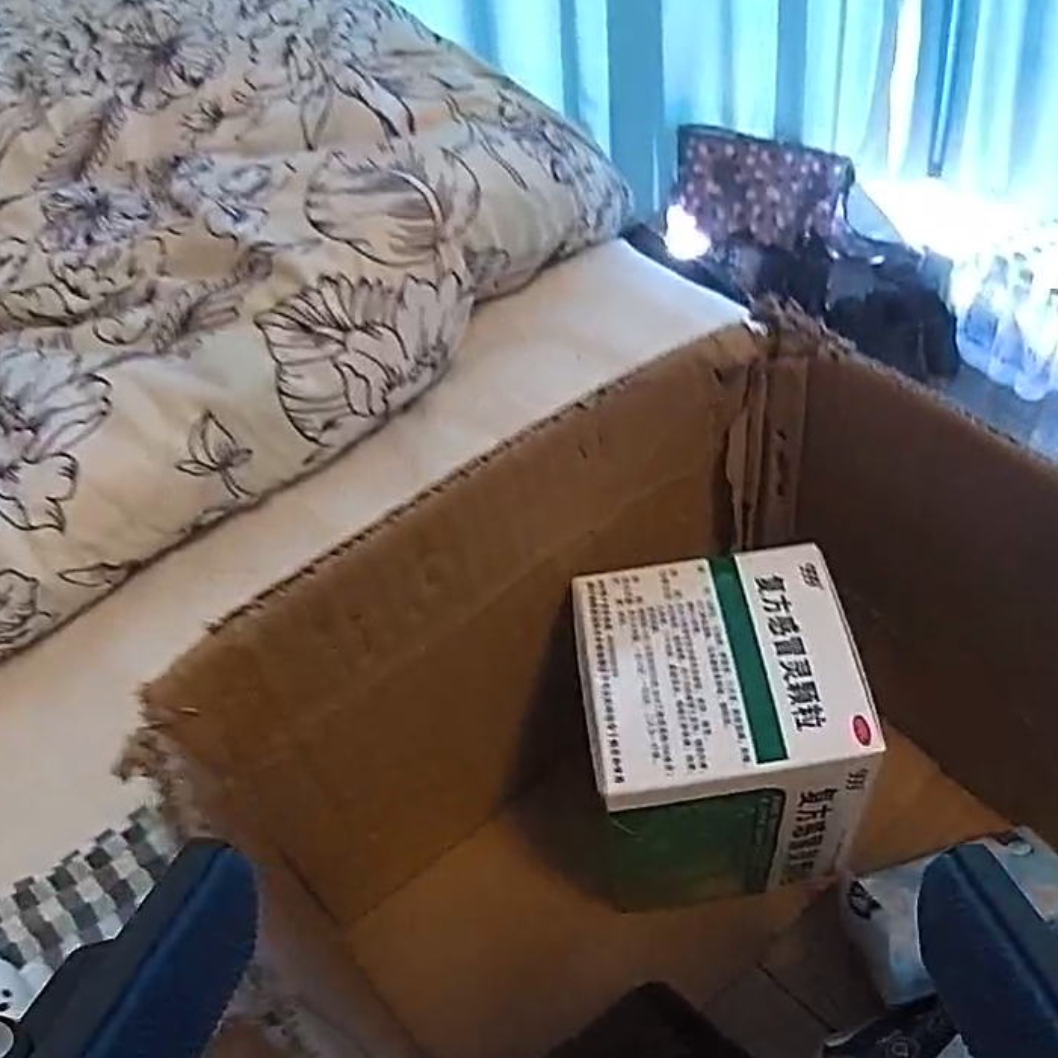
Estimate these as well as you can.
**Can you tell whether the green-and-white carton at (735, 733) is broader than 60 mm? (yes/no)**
Yes.

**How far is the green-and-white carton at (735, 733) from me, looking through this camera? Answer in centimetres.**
24.3

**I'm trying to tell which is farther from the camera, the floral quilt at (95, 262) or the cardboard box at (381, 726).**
floral quilt

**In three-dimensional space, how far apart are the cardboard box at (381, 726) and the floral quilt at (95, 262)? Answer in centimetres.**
36.8

